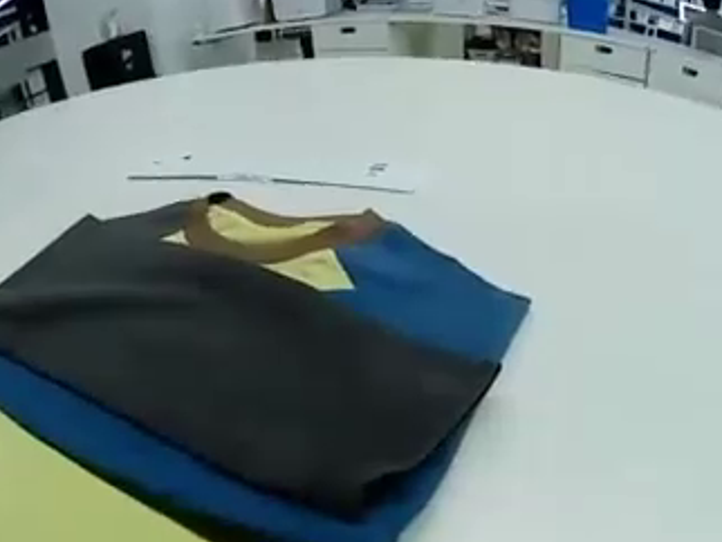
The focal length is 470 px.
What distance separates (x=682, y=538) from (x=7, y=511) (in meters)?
0.26

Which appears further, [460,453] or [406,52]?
[406,52]

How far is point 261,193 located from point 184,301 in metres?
0.14

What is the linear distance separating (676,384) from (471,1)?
7.175ft

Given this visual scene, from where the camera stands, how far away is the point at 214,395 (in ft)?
0.58

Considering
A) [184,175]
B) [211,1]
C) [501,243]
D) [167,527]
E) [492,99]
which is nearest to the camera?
[167,527]

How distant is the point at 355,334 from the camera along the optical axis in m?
0.20

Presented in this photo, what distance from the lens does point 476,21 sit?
1857mm

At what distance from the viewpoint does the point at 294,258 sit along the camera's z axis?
26.3 centimetres

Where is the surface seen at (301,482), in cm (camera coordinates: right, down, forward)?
(-1.8, 6.7, 13.7)

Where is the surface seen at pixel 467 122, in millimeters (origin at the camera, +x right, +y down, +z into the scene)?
(113, -161, 479)

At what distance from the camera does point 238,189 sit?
0.37 metres

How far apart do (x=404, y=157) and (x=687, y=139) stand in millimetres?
379

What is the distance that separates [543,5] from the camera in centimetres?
184.0

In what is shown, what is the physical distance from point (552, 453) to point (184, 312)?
0.601ft

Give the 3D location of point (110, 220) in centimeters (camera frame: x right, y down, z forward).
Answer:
(-20.2, -4.7, 34.7)

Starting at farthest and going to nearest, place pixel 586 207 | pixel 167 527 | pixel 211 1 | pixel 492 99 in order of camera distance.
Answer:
pixel 211 1
pixel 492 99
pixel 586 207
pixel 167 527

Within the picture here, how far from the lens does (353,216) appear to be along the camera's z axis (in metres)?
0.30

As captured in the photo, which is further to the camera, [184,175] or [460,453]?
[184,175]

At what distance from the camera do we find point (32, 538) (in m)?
0.13

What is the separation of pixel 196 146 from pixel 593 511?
49.2 cm

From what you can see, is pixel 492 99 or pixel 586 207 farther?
pixel 492 99

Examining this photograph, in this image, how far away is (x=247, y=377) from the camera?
0.610ft
